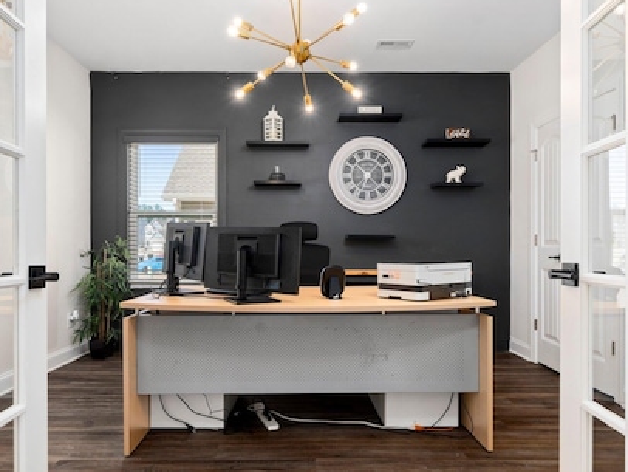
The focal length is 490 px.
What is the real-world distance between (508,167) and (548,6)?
168 centimetres

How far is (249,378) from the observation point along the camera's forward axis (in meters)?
2.55

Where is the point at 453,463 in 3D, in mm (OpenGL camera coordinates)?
(667, -1090, -2313)

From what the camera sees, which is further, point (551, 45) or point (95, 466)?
point (551, 45)

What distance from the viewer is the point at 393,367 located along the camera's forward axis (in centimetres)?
261

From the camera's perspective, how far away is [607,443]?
120cm

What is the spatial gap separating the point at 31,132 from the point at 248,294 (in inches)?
59.7

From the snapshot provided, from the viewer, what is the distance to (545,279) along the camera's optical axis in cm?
436

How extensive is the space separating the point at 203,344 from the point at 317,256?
1.74m

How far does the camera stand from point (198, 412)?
2727 millimetres

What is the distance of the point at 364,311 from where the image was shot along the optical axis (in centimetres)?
247

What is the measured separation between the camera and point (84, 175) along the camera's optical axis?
4.67 m

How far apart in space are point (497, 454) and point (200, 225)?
2.03 metres

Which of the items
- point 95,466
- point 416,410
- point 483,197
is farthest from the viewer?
point 483,197

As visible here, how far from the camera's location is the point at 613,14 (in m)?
1.21

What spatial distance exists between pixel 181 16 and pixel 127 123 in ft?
5.00

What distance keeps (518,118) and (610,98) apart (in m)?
3.88

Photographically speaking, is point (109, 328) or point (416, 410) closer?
point (416, 410)

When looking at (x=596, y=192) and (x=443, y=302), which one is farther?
(x=443, y=302)

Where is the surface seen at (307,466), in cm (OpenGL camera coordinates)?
(-3, -109, -226)

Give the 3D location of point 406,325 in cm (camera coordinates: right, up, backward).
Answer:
(49, -49, -262)

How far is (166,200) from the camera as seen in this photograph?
489 cm

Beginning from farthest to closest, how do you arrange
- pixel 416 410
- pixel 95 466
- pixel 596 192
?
1. pixel 416 410
2. pixel 95 466
3. pixel 596 192
